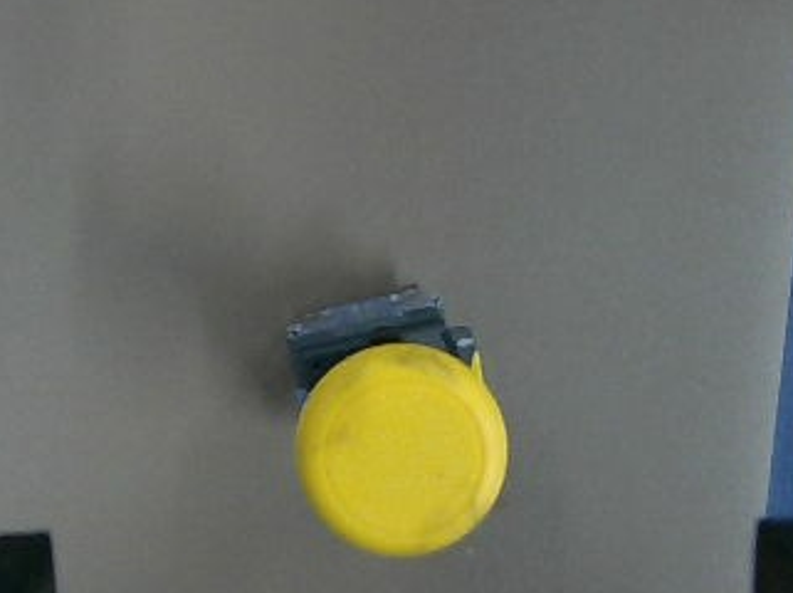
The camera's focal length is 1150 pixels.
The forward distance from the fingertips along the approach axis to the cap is 4.7 cm.
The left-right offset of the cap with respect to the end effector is 0.4 cm right.
